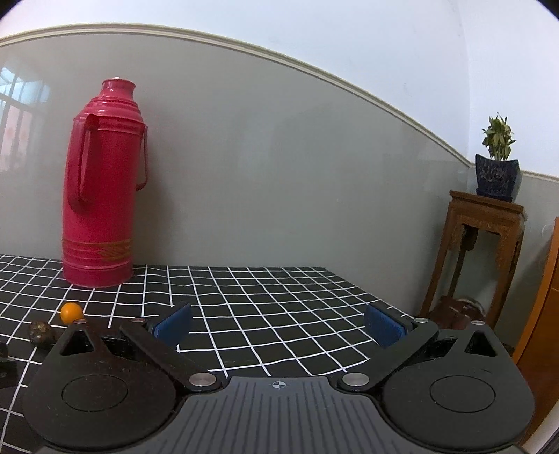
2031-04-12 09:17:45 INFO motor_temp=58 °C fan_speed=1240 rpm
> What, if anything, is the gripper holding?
The gripper isn't holding anything.
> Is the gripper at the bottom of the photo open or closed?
Open
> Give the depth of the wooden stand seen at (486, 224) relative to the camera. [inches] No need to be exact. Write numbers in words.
Twenty-eight inches
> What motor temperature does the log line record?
58 °C
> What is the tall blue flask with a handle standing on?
The tall flask is red, not blue, and it stands on a dark surface with a grid of pale lines.
